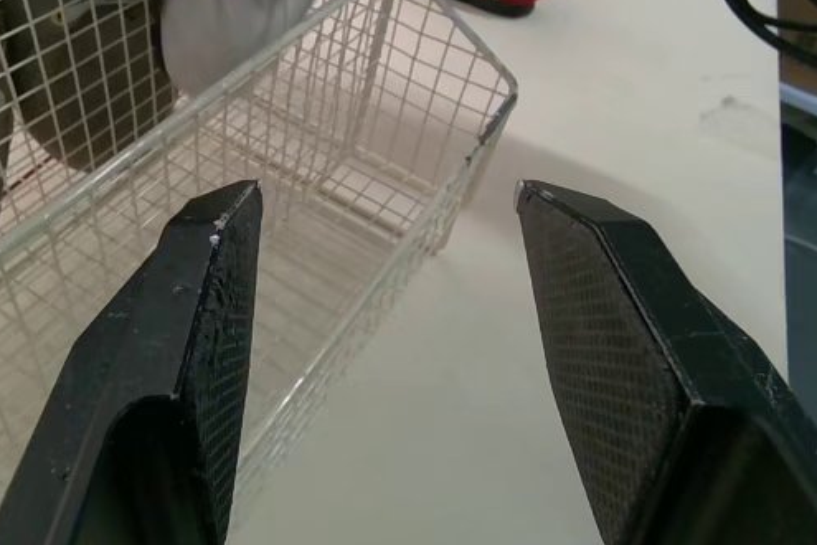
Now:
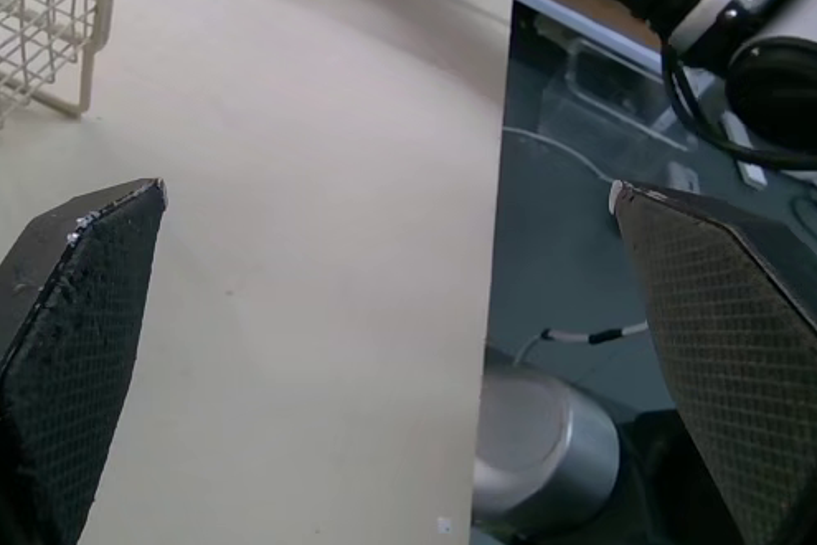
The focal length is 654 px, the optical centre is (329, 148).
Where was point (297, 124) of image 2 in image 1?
hidden
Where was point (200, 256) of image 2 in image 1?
[543, 375]
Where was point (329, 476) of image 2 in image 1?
out of view
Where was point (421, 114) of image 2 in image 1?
[707, 253]
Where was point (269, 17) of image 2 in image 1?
[565, 165]
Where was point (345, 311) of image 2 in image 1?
hidden
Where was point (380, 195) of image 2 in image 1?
hidden
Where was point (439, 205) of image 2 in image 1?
hidden
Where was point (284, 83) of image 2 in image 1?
hidden
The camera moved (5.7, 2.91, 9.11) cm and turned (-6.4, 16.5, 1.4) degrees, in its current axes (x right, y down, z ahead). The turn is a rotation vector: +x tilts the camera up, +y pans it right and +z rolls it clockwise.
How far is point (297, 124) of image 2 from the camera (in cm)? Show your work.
Same point in image 1: hidden, so can't triangulate
Depth ≈ 29.6 cm
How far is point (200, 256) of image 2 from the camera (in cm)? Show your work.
Same point in image 1: (543, 375)
Lens distortion: small
Without the rotation = (543, 375) rotated by (6.4, -16.5, -1.4) degrees = (348, 284)
Parallax in x = 348 - 200 = 148 px
Pixels from centre = 348 - 329 = 19 px
Depth = (focal length * move right - pixels from centre * move ahead) / parallax = (654 * 5.7 - 19 * 9.11) / 148 = (3727.8 - 173.09) / 148 = 3554.71 / 148 = 24.0 cm
